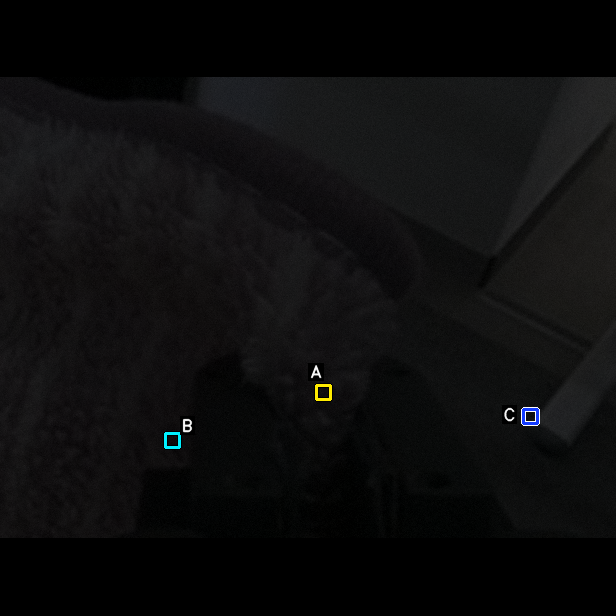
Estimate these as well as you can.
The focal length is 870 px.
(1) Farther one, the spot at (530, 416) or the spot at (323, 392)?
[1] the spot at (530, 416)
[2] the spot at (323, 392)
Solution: [1] the spot at (530, 416)
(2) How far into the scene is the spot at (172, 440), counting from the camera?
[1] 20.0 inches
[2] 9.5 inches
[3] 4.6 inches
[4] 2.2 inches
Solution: [3] 4.6 inches
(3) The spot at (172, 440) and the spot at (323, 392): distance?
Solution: 1.2 inches.
